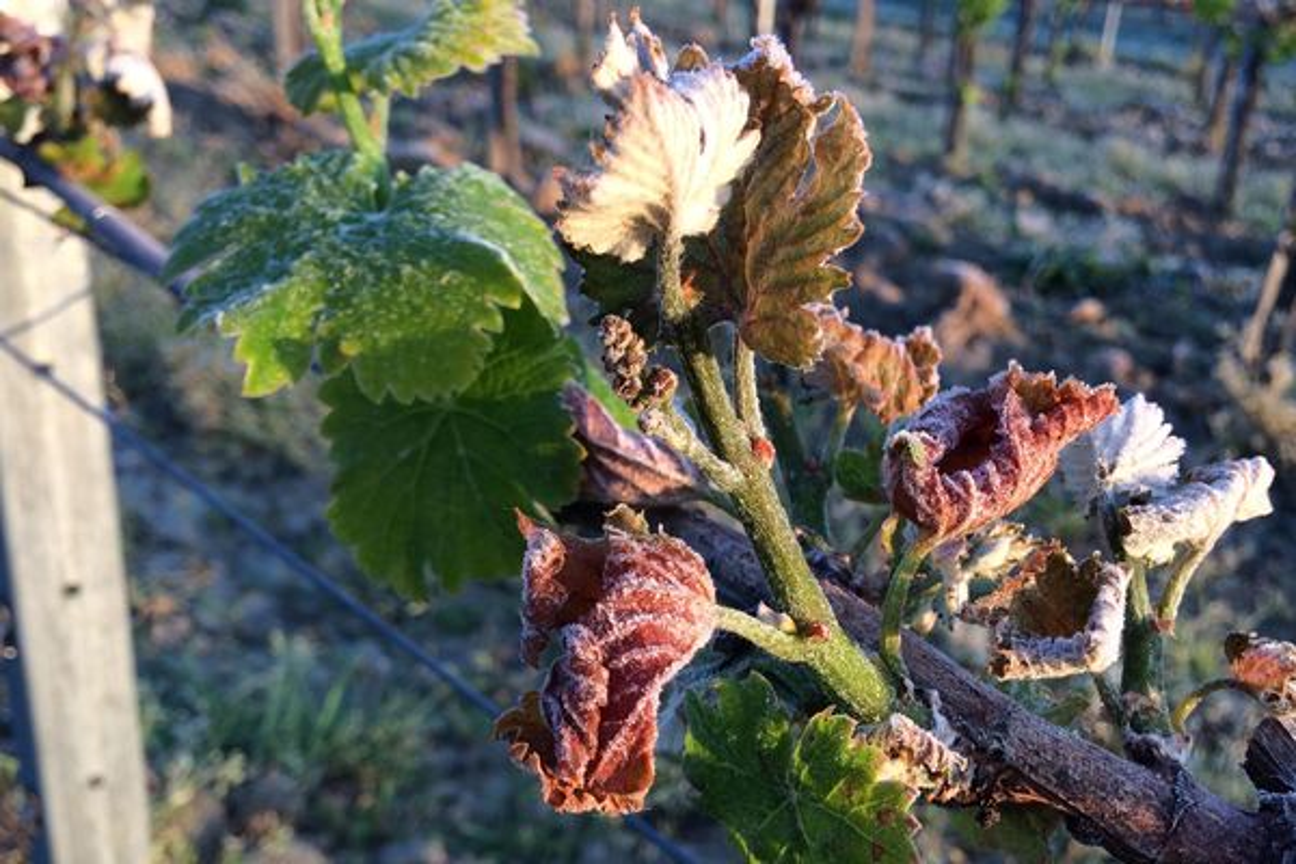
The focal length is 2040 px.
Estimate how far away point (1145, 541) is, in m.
0.357
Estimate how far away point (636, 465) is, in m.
0.435
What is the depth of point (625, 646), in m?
0.323
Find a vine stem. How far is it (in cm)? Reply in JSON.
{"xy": [765, 513], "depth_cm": 33.9}
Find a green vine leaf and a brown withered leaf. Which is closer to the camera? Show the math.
Green vine leaf: at (366, 273), depth ≈ 46.4 cm
Brown withered leaf: at (787, 210), depth ≈ 33.6 cm
Compare the depths: 33.6 < 46.4
Closer to the camera: brown withered leaf
